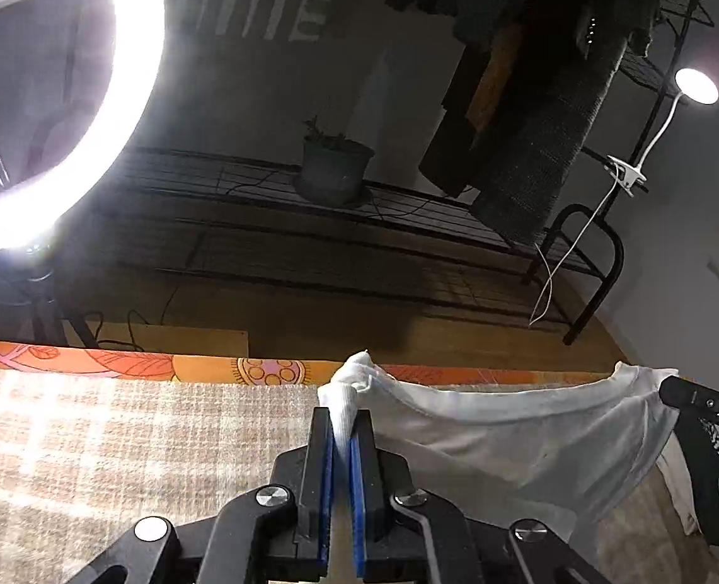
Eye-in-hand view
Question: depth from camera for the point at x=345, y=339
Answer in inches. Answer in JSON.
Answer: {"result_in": 32.6}

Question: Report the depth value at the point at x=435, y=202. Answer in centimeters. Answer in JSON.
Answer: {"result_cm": 103.9}

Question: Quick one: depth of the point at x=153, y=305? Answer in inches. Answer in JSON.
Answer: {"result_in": 28.4}

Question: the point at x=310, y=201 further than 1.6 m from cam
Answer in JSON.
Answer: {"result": false}

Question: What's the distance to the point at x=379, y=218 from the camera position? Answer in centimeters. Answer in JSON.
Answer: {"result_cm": 84.3}

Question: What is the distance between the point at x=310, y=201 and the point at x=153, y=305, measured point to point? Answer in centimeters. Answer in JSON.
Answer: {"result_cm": 39.4}

